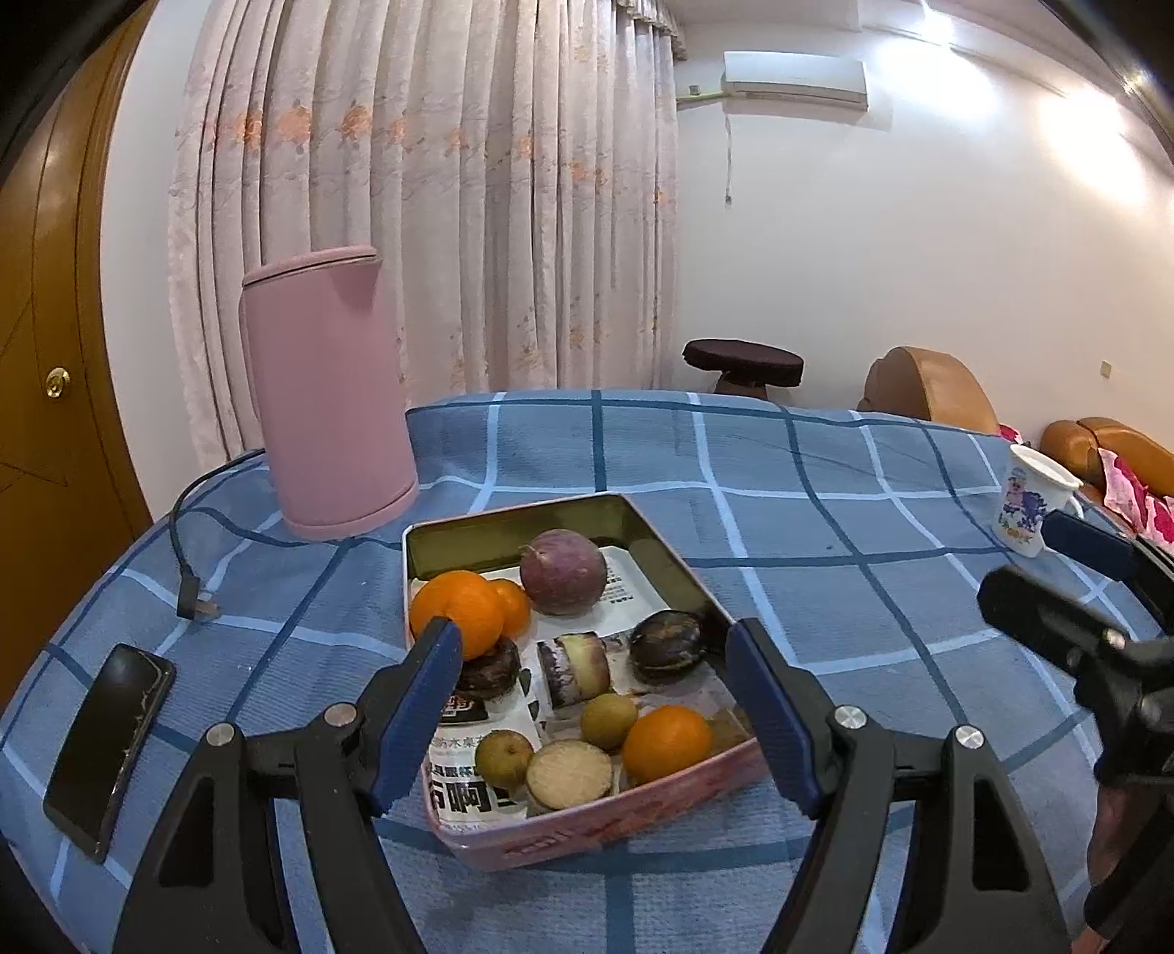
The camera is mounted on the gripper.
Query: Down or up in the picture: which way must the pink tin tray at 665,556 go to end up at the tall pink kettle?
Result: up
Query: Which way, up or down in the image, would the purple round fruit at 562,571 have to slide to end up at the tall pink kettle?
Result: up
Query: Is the purple round fruit at 562,571 narrow enough to grasp if the fingers open to 0.02 meters? (yes/no)
Result: No
Query: Which side of the image would the tall pink kettle move toward on its way to the pink tin tray at 665,556, the left or the right?
Result: right
Query: To put the purple round fruit at 562,571 where the tall pink kettle is, should it go right or left in the photo?
Result: left
